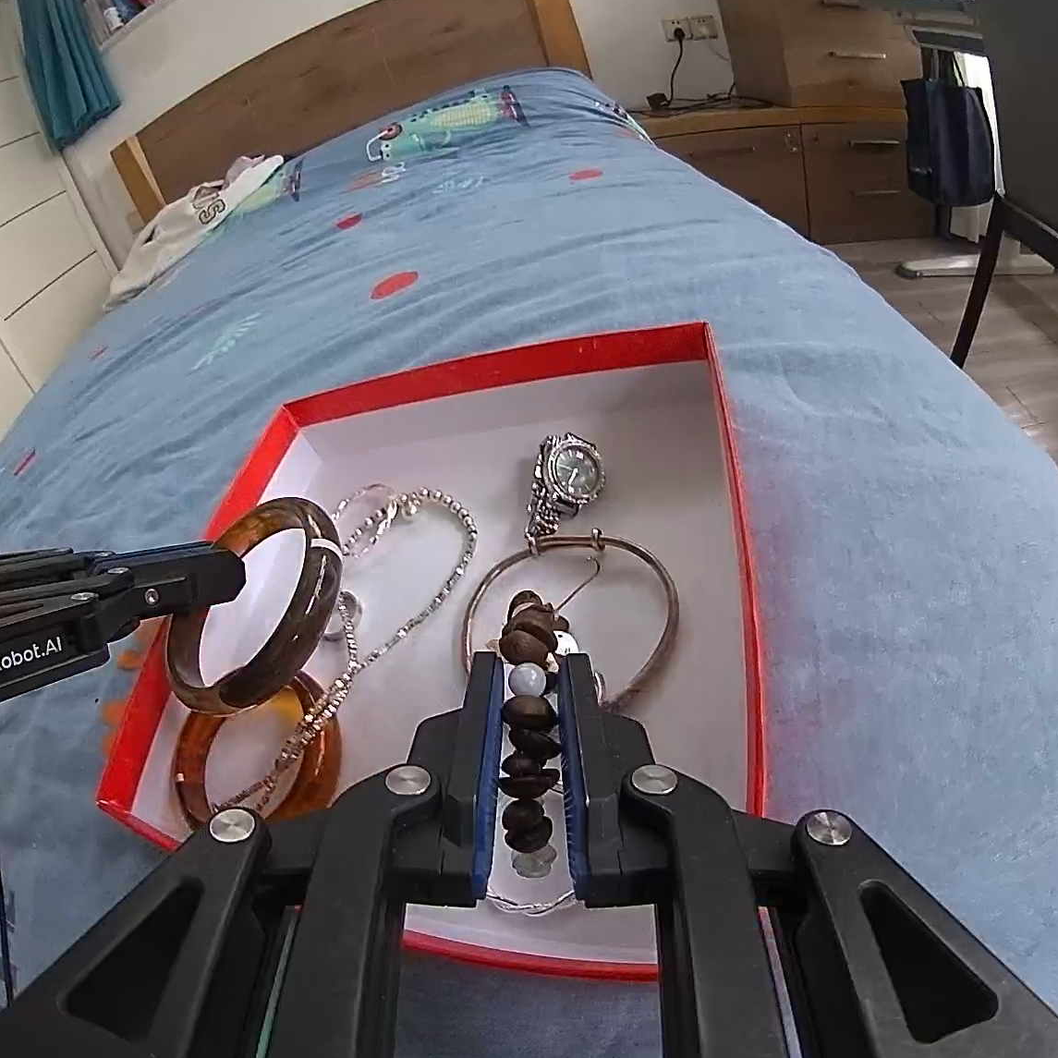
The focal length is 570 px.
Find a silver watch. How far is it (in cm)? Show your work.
Pixel: (570, 470)
Endpoints: (532, 484), (597, 495)
Span in pixels = sqrt((597 - 532)**2 + (495 - 484)**2) = 66 px
True span ~ 2.5 cm
Distance from the camera = focal length * true span / span in pixels = 570 * 2.5 / 66 = 21.6 cm
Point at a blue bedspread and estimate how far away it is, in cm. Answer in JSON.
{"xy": [976, 683], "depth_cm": 11.9}
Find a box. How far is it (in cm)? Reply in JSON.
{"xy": [462, 429], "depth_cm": 24.9}
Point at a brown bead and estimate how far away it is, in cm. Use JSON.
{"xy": [540, 746], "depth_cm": 10.5}
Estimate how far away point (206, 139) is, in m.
1.322
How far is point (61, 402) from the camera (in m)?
0.642
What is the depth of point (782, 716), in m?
0.135
